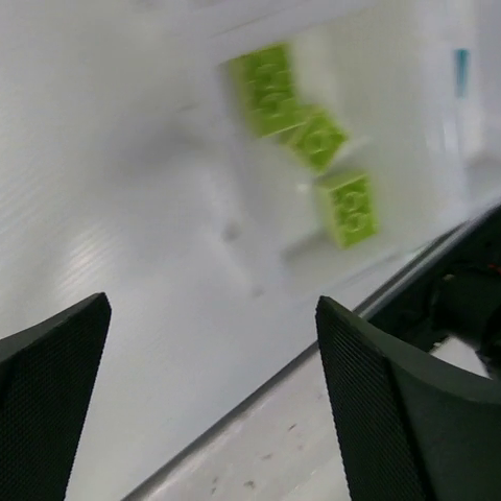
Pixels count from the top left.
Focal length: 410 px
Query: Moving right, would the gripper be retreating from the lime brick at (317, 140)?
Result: no
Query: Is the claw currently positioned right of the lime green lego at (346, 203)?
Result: no
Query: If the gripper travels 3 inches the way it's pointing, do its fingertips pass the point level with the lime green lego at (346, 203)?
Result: no
